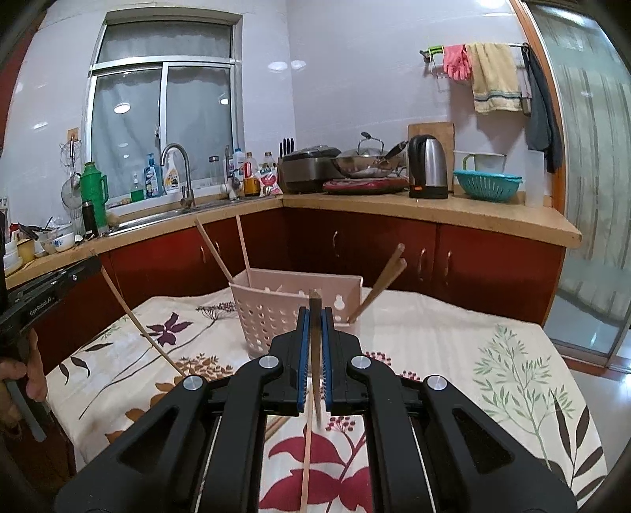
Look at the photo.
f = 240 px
distance camera the basket located at column 276, row 315
31.8 cm

Depth estimate for the spot at column 238, row 107, please.
144.0 cm

Camera distance of the spot at column 379, row 342?
40.4 cm

Is the spot at column 182, row 224 at less than 30 cm from the camera?
no

what depth is the spot at column 445, row 183 at
74.9 cm

Tell me the distance between the camera and the spot at column 314, row 268.
105.8 cm

Camera distance of the spot at column 176, row 169?
124.9 cm

Say the depth of the spot at column 243, row 179.
137.5 cm

